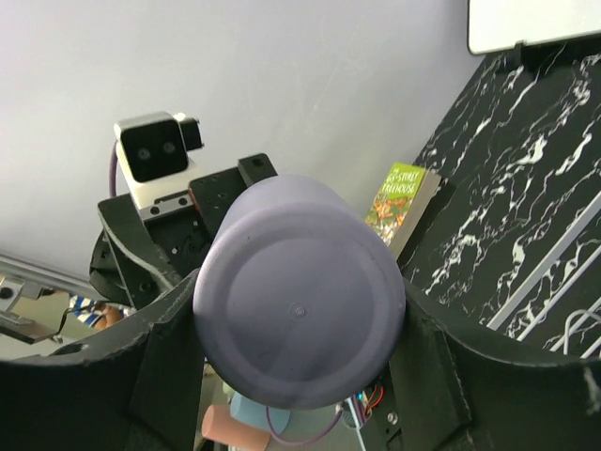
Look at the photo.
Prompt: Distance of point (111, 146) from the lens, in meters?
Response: I'd estimate 0.644m.

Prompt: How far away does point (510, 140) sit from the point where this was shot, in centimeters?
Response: Somewhere near 51.3cm.

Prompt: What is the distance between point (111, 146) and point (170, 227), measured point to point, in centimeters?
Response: Roughly 48.3cm in a straight line.

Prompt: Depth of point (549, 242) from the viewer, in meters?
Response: Somewhere near 0.405m.

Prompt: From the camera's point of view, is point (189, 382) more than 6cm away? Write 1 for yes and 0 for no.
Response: 1

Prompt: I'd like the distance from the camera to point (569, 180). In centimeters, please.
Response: 41.3cm or so.

